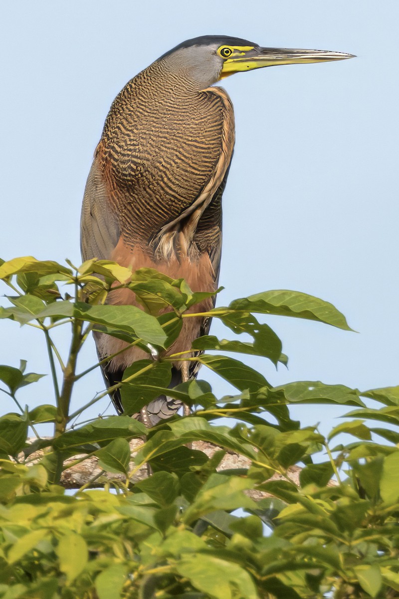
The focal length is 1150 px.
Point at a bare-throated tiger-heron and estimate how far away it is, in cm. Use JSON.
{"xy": [170, 182], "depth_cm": 131.6}
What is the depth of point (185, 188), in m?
1.316
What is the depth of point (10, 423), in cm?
69.8
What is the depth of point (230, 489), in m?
0.634
